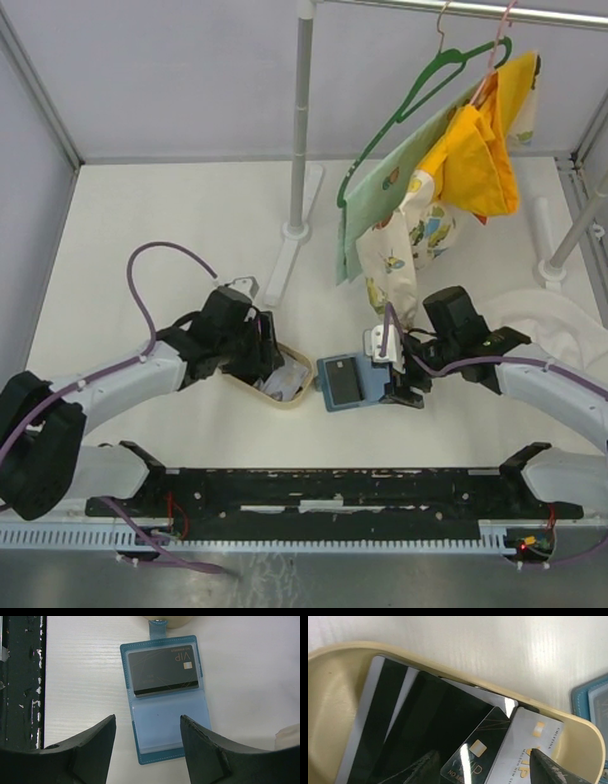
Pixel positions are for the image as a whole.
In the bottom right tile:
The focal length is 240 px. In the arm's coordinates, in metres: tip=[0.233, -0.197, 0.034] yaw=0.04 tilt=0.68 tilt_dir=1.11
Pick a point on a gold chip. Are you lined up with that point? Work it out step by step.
Gold chip: pixel (478, 747)
Going straight down, the gripper lands at: (478, 747)
Offset right in the image ≈ 0.000 m
Offset up in the image ≈ 0.000 m
Image right, in the arm's axes = (cos(yaw), sin(yaw)) = (cos(0.04), sin(0.04)) = (0.999, 0.040)
Image up, in the arm's axes = (-sin(yaw), cos(yaw)) = (-0.040, 0.999)
Move = offset right × image right + offset up × image up = 0.000 × (0.999, 0.040) + 0.000 × (-0.040, 0.999) = (0.000, 0.000) m
New position = tip + move = (0.233, -0.197) + (0.000, 0.000) = (0.233, -0.197) m
Distance to move = √(0.000² + 0.000²) = 0.000 m
Lined up (within 0.02 m)? 0.000 < 0.02, so yes
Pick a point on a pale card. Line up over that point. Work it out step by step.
Pale card: pixel (514, 766)
Going straight down, the gripper lands at: (478, 747)
Offset right in the image ≈ 0.028 m
Offset up in the image ≈ -0.021 m
Image right, in the arm's axes = (cos(yaw), sin(yaw)) = (cos(0.04), sin(0.04)) = (0.999, 0.040)
Image up, in the arm's axes = (-sin(yaw), cos(yaw)) = (-0.040, 0.999)
Move = offset right × image right + offset up × image up = 0.028 × (0.999, 0.040) + (-0.021) × (-0.040, 0.999) = (0.029, -0.020) m
New position = tip + move = (0.233, -0.197) + (0.029, -0.020) = (0.262, -0.217) m
Distance to move = √(0.029² + (-0.020)²) = 0.035 m
Lined up before the move (within 0.02 m)? 0.035 ≥ 0.02, so no
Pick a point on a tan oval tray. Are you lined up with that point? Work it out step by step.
Tan oval tray: pixel (308, 700)
Going straight down, the gripper lands at: (478, 747)
Offset right in the image ≈ -0.090 m
Offset up in the image ≈ 0.038 m
Image right, in the arm's axes = (cos(yaw), sin(yaw)) = (cos(0.04), sin(0.04)) = (0.999, 0.040)
Image up, in the arm's axes = (-sin(yaw), cos(yaw)) = (-0.040, 0.999)
Move = offset right × image right + offset up × image up = -0.090 × (0.999, 0.040) + 0.038 × (-0.040, 0.999) = (-0.091, 0.034) m
New position = tip + move = (0.233, -0.197) + (-0.091, 0.034) = (0.142, -0.163) m
Distance to move = √((-0.091)² + 0.034²) = 0.097 m
Lined up (within 0.02 m)? 0.097 ≥ 0.02, so no
